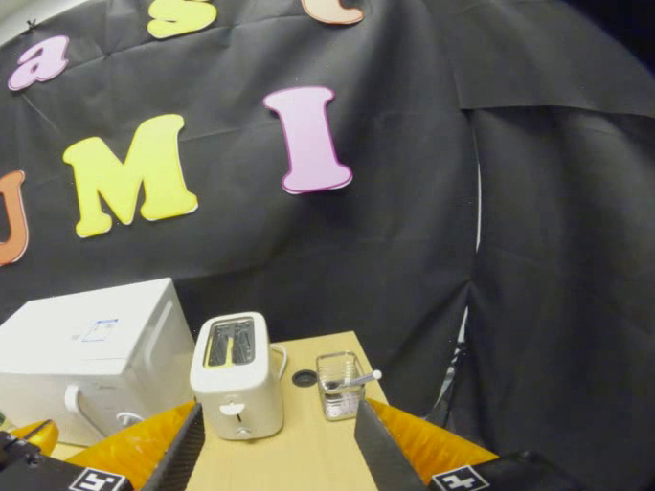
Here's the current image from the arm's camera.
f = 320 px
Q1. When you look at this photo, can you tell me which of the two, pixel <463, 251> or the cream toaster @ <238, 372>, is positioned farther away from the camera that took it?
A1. pixel <463, 251>

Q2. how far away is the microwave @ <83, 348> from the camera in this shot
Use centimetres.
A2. about 30.7 centimetres

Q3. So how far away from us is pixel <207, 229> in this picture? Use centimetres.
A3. about 71.3 centimetres

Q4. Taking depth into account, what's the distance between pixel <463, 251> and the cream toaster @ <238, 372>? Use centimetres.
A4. about 75.6 centimetres

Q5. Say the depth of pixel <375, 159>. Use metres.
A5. about 0.756 metres

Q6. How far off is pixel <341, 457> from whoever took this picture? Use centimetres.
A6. about 37.7 centimetres

